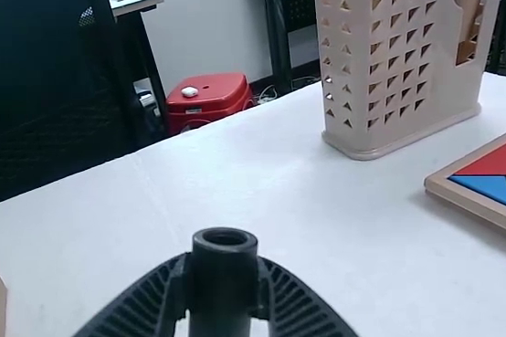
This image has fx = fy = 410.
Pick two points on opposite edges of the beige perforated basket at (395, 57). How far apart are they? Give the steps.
Real size ≈ 12.6 cm
Opposite edges: (321, 71), (483, 71)
Size in the image = 483 - 321 = 162 px
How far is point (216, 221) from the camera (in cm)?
31.1
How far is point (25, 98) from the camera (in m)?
0.673
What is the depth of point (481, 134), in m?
0.323
